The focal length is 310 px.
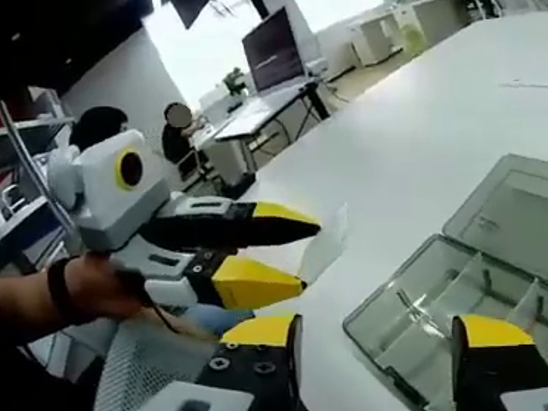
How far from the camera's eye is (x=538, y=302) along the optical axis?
152mm

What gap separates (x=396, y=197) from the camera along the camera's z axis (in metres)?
0.393

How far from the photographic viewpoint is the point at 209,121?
109.98 inches

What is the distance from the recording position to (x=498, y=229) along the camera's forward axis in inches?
8.27

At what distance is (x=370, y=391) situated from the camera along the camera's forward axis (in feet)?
0.721

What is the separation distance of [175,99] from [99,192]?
4501mm

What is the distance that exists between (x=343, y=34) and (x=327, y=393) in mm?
5207

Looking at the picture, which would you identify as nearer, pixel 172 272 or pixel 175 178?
pixel 172 272

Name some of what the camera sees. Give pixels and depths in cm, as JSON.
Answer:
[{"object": "grey translucent compartment box", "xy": [507, 289], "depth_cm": 18.5}, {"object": "pale divider", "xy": [328, 235], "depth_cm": 18.3}]

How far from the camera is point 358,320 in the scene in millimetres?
236

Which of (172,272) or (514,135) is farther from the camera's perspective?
(514,135)

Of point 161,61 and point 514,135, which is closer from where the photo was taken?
point 514,135

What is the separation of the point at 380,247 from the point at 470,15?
184.09 inches

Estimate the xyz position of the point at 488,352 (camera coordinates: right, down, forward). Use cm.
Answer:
(5.8, 4.5, 6.7)

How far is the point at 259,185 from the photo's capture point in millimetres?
751

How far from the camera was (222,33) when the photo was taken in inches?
159.40

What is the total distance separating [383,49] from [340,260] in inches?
185.14

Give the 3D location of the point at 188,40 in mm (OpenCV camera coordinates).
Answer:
(-1401, -2296, 4000)
